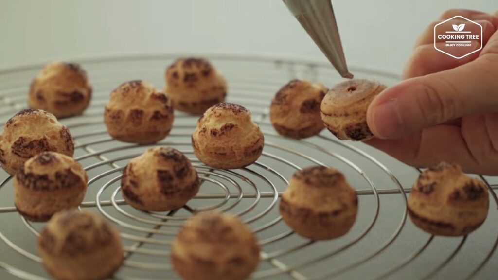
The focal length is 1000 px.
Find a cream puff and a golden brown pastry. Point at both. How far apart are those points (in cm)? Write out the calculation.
Cream puff: at (227, 137), depth ≈ 53.5 cm
Golden brown pastry: at (448, 201), depth ≈ 46.8 cm
Difference across the image ≈ 10.9 cm
Depth difference = 53.5 − 46.8 = 6.7 cm
Distance = √(difference across the image² + depth difference²) = √(10.9² + 6.7²) = 12.8 cm
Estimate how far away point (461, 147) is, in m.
0.564
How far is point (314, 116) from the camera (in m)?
0.587
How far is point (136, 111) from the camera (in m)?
0.573
